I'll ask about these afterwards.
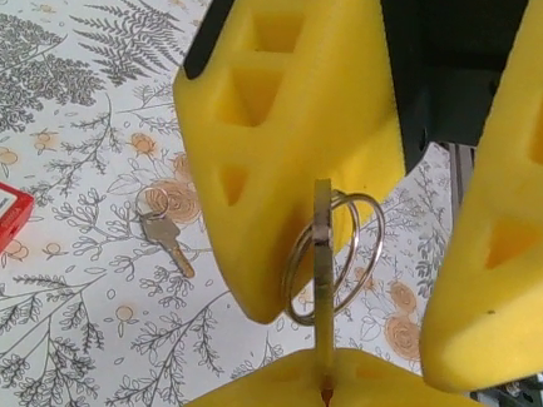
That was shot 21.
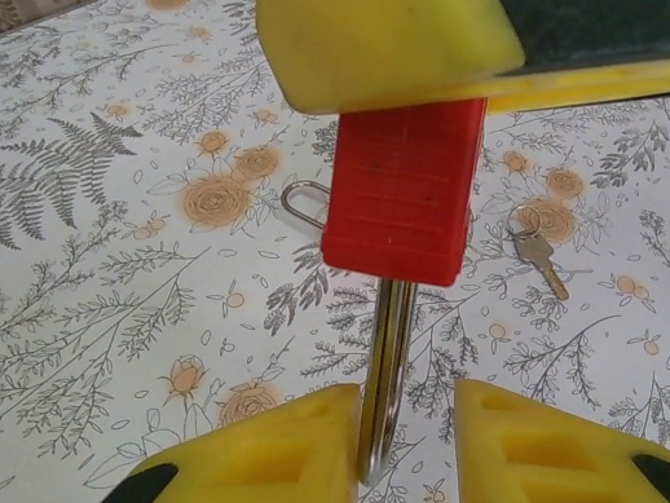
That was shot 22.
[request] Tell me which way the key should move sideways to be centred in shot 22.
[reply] left
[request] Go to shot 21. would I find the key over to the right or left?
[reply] left
